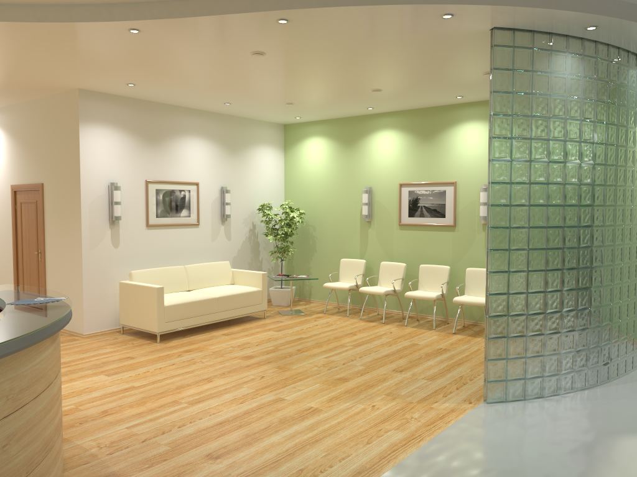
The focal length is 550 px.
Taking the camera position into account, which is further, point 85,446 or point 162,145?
point 162,145

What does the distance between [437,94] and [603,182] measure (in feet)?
9.72

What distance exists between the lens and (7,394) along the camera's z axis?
2.79 m

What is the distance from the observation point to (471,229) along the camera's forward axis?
832 centimetres

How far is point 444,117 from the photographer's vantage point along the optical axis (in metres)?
8.51

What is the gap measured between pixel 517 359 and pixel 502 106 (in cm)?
229

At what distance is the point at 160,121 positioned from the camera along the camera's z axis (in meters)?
8.33

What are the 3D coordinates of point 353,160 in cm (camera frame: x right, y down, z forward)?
(61, -136, 958)

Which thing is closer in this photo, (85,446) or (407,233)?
(85,446)

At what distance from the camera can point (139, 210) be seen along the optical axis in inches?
319

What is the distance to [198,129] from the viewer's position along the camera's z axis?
8903 mm

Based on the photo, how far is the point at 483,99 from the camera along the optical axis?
800 centimetres

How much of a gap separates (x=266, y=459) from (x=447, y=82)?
16.6ft

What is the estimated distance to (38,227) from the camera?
818 centimetres

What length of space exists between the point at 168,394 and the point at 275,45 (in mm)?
3513

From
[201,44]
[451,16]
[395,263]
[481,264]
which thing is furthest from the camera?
[395,263]

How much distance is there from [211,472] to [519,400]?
291cm

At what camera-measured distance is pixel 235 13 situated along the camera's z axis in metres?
4.47

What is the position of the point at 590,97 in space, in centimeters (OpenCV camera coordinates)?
(257, -133, 521)

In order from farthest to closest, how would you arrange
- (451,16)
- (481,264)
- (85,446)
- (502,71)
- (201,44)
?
(481,264) → (201,44) → (502,71) → (451,16) → (85,446)

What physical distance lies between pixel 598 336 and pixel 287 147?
6644 millimetres

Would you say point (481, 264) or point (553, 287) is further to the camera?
point (481, 264)

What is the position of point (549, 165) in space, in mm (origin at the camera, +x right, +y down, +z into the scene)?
(2108, -667, 5032)
